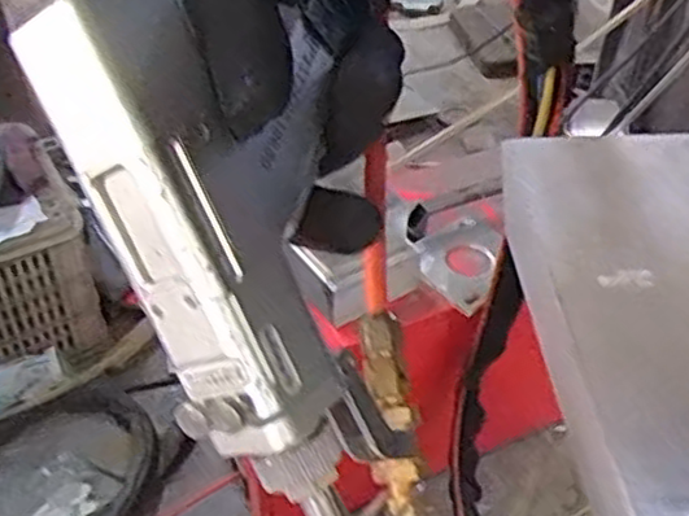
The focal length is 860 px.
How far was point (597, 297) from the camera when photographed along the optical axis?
52.9 centimetres

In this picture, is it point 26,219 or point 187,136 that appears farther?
point 26,219

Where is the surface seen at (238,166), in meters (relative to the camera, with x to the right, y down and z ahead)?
(-0.031, -0.027, 0.251)

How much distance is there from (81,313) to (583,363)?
107.0cm

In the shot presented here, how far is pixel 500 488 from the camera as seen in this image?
4.005 ft

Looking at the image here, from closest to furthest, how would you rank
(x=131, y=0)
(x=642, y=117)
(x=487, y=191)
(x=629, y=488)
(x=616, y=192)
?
(x=131, y=0) < (x=629, y=488) < (x=616, y=192) < (x=487, y=191) < (x=642, y=117)

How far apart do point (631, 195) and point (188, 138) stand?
440mm

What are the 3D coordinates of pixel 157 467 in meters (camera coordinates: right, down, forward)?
(-0.274, 0.308, 1.257)

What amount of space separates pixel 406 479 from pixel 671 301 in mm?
299

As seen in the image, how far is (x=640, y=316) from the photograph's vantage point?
1.699 feet

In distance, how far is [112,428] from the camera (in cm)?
131.7

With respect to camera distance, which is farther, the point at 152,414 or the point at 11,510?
the point at 152,414

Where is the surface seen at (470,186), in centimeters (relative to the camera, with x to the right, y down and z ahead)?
(15.8, -9.1, 109.0)

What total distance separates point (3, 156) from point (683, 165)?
1.094 m

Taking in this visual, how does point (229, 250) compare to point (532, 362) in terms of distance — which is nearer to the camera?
point (229, 250)

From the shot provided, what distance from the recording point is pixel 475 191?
1.091 meters

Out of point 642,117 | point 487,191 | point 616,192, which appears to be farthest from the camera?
point 642,117

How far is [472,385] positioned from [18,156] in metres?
0.832

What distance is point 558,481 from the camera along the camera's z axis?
1219mm

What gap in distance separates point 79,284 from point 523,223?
0.957m

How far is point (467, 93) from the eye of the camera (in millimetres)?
2061

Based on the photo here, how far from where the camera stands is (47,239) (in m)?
1.289

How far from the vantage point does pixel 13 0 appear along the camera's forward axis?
6.336ft
